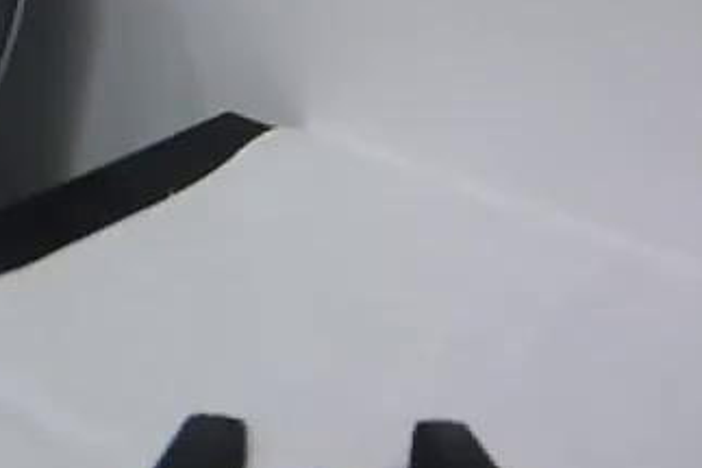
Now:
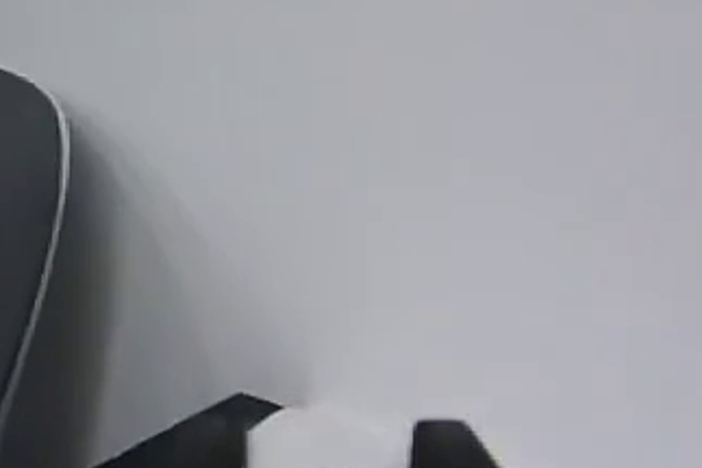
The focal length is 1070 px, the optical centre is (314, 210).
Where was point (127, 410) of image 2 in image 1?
[110, 120]
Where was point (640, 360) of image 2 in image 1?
[650, 84]
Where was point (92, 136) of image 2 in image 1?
out of view
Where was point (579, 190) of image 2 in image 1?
out of view
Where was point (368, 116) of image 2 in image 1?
out of view
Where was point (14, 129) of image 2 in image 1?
out of view
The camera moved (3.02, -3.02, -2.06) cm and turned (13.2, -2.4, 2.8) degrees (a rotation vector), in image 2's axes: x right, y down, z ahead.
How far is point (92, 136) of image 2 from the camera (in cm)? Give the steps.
Match in image 1: out of view, so can't triangulate
Estimated depth ~ 94.8 cm
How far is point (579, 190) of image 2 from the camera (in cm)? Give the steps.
Match in image 1: out of view, so can't triangulate
Estimated depth ~ 69.5 cm
